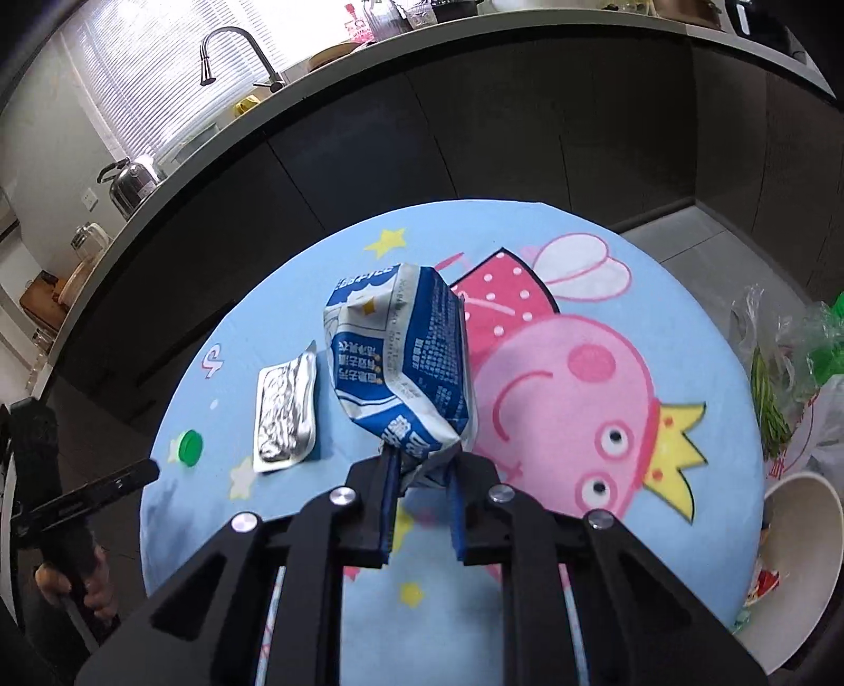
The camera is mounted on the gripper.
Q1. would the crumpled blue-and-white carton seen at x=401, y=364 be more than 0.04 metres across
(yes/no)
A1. yes

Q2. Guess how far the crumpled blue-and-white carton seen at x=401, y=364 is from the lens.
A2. Looks like 12.2 centimetres.

